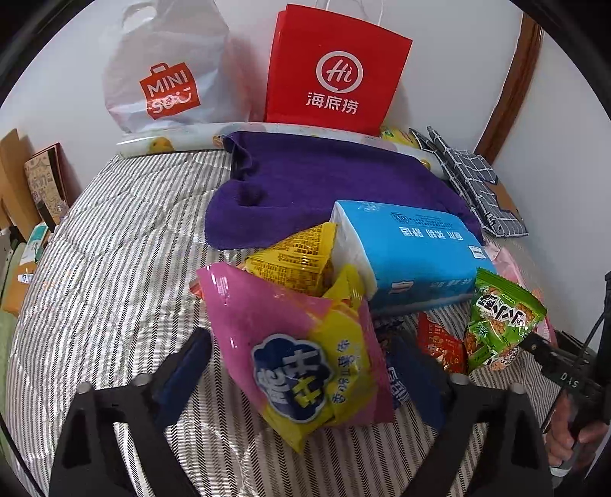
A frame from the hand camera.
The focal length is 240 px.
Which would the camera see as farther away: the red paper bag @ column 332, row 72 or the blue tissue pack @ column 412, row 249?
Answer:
The red paper bag
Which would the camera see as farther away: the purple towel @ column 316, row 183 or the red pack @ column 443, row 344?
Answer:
The purple towel
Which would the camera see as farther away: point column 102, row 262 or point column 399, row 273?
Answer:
Point column 102, row 262
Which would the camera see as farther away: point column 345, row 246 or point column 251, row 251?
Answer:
Point column 251, row 251
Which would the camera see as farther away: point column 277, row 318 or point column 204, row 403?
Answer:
Point column 204, row 403
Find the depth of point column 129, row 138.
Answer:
26.3 centimeters
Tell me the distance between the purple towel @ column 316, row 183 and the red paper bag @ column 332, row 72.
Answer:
22.6 centimeters
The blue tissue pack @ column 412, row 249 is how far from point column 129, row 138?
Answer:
42.3 centimeters
